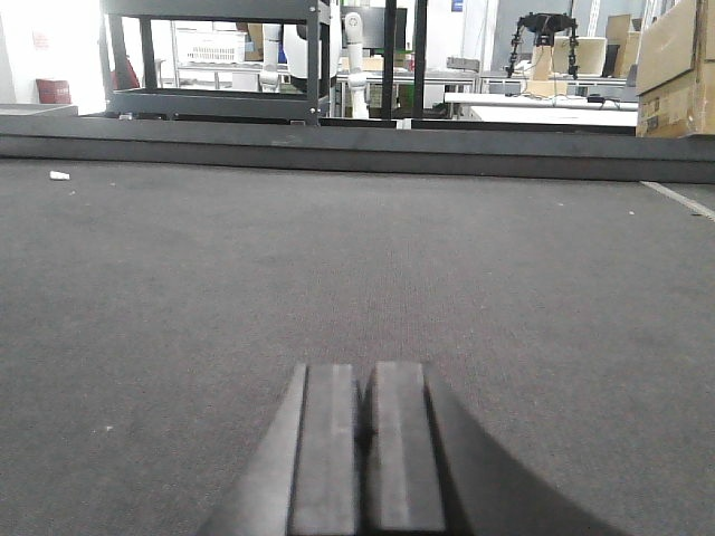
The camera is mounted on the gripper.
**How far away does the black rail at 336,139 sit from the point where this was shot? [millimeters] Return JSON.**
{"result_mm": 1000}

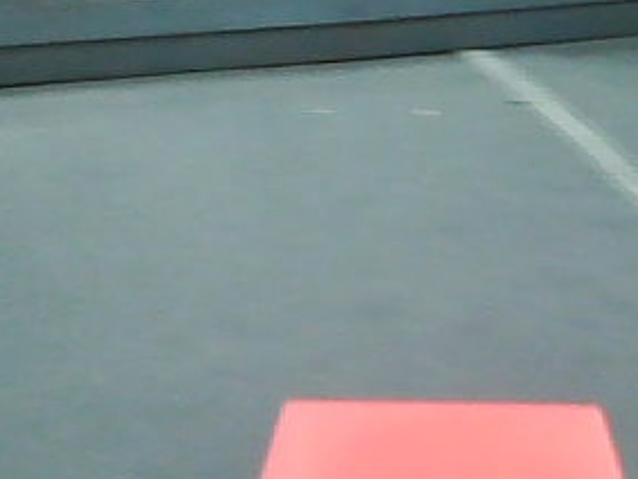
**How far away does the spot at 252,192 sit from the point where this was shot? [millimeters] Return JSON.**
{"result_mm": 908}

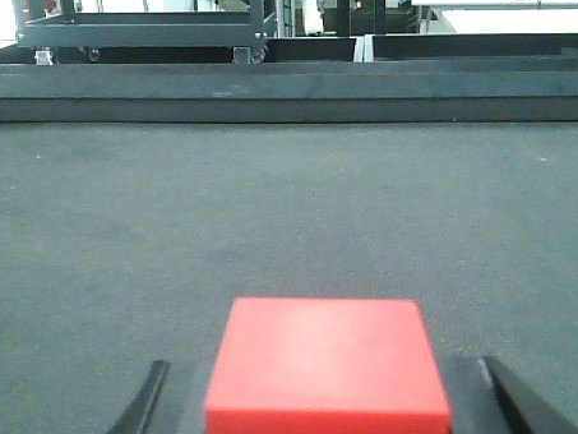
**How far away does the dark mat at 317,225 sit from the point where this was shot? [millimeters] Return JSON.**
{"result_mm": 687}

